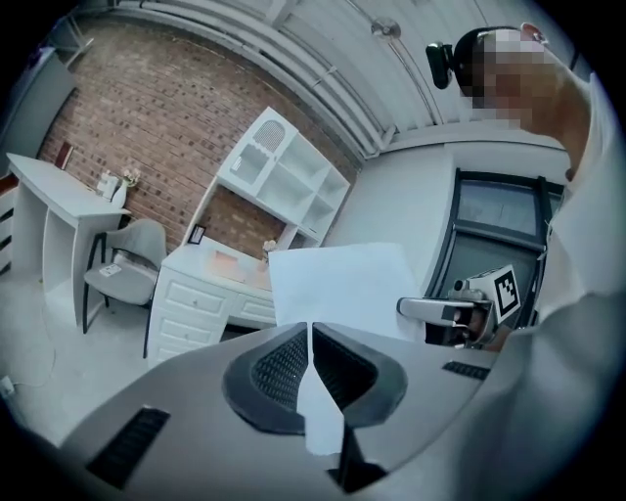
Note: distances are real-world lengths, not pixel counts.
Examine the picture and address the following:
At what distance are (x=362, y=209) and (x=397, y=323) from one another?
159.7 cm

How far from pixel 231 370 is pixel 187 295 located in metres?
0.793

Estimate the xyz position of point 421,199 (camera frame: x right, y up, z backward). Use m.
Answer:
(1.008, 0.461, -1.110)

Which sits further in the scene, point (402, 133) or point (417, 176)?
point (402, 133)

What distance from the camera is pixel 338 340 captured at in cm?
7.6

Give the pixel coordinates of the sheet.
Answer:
(337, 285)

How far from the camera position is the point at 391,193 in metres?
1.374

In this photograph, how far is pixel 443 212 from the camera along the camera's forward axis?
3.029 feet

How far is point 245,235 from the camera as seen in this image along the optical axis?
51.54 inches

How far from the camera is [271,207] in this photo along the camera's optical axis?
3.507ft

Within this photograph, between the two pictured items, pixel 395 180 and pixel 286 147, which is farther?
pixel 395 180

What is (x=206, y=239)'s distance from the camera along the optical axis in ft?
3.514

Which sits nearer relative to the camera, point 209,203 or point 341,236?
point 209,203

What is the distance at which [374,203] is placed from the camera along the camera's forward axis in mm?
1504

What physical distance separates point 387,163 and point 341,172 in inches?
23.43

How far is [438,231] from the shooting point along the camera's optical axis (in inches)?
36.02

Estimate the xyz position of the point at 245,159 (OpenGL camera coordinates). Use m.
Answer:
(-0.445, 0.633, -0.884)

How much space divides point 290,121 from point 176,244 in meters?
1.609
